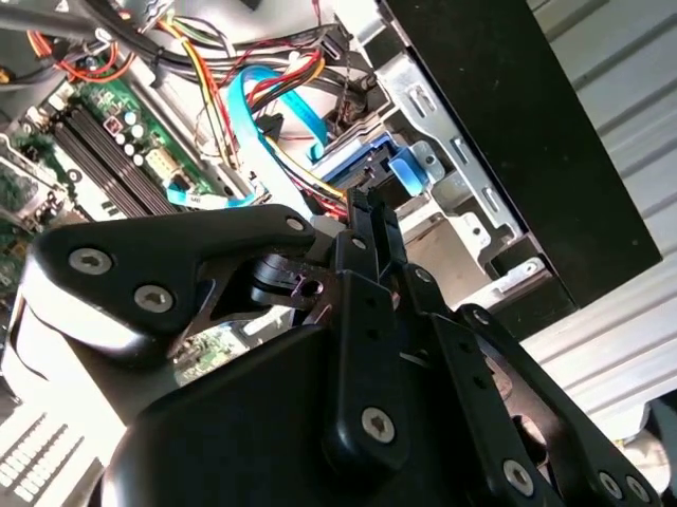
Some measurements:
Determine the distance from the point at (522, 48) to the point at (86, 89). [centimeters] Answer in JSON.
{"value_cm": 28.8}
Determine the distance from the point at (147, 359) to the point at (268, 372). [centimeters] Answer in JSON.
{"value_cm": 2.1}
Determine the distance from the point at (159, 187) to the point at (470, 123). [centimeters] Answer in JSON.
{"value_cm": 24.8}
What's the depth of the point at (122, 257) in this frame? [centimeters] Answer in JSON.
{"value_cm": 7.7}
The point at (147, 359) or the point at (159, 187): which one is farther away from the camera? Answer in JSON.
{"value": "point at (159, 187)"}
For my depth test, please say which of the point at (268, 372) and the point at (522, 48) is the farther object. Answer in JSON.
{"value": "point at (522, 48)"}
